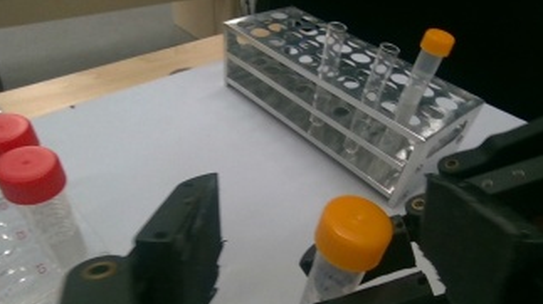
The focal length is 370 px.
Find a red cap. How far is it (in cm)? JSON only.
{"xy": [27, 170], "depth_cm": 12.6}
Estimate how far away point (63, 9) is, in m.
1.275
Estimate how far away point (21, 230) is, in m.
0.175
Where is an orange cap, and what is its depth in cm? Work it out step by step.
Pixel: (353, 229)
Edges: (321, 217), (386, 250)
Size in the image = √((386 - 321)² + (250 - 217)²) = 73 px
True size ≈ 2.0 cm
Depth = focal length × true size / size in the image = 370 × 2.0 / 73 = 10.1 cm
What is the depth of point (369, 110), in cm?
28.9
